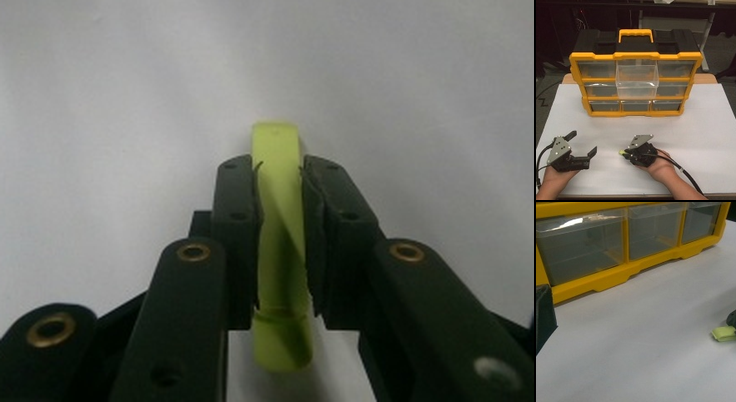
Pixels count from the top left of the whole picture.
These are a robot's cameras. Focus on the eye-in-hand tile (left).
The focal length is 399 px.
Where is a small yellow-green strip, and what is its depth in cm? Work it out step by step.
Position in the image: (277, 155)
Opposite edges: (281, 123), (283, 372)
Span in pixels = √((283 − 281)² + (372 − 123)²) = 249 px
Actual span ≈ 5.7 cm
Distance = focal length × actual span ÷ span in pixels = 399 × 5.7 ÷ 249 = 9.1 cm
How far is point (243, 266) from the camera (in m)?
0.07
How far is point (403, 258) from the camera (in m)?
0.07
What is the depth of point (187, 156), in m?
0.12
